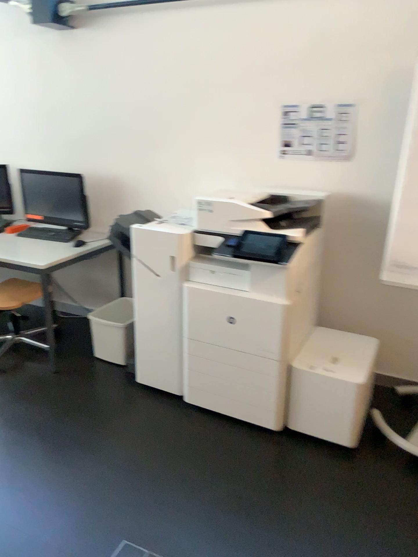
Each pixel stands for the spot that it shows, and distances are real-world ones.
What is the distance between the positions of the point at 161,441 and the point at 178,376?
40 cm

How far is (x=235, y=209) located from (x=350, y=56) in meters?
1.02

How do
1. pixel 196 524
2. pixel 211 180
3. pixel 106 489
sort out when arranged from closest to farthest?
1. pixel 196 524
2. pixel 106 489
3. pixel 211 180

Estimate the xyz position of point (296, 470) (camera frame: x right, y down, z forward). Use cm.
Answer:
(42, 93, 218)

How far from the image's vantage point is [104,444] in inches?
91.7

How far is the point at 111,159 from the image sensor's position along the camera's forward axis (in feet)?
10.9

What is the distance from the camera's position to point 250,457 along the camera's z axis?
226 cm

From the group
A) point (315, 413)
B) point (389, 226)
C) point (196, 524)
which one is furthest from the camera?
point (389, 226)

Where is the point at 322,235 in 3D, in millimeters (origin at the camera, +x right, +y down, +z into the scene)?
(584, -192, 2363)

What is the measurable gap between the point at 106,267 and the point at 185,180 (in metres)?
1.01

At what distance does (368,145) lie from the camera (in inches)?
98.7

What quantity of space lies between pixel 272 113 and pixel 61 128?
1662 millimetres

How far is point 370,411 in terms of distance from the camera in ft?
8.12

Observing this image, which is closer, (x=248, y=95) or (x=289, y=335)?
(x=289, y=335)

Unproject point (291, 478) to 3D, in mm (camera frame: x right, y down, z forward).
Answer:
(386, 953, 2131)

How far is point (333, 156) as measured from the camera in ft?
8.55

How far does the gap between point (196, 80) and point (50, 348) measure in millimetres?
1910

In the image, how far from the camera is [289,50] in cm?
255

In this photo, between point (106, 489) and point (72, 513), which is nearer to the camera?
point (72, 513)

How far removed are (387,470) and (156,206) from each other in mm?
2122

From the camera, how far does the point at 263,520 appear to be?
1.91 m

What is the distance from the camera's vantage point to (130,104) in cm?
311

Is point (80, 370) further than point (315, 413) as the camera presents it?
Yes
